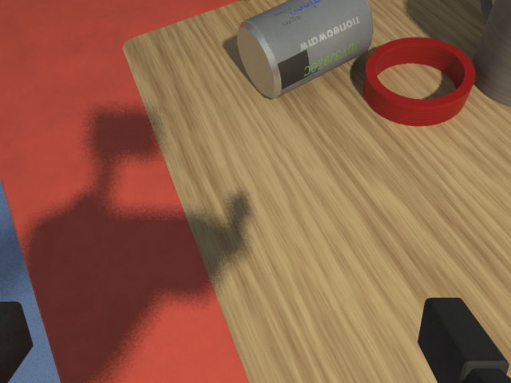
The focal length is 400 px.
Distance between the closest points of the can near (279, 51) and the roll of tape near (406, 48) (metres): 0.007 metres
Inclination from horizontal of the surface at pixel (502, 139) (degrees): 0°
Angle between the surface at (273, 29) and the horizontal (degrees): 20°
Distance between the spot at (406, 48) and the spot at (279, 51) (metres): 0.135 metres
